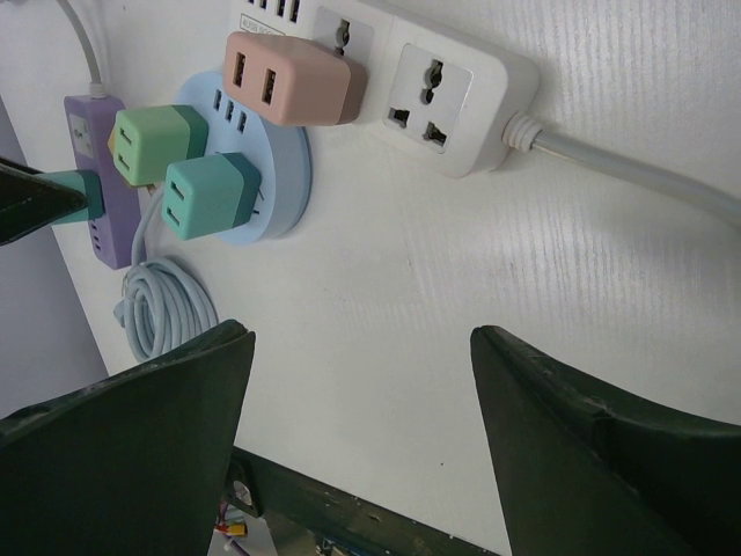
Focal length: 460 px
In the comparison of the white power strip and the green plug at pixel column 78, row 180, the gripper's nearest is the white power strip.
The lateral shift required before the jaws line up with the teal plug at pixel column 212, row 190 is 8cm left.
The z-distance from the camera to the teal plug at pixel column 212, row 190 is 24cm.
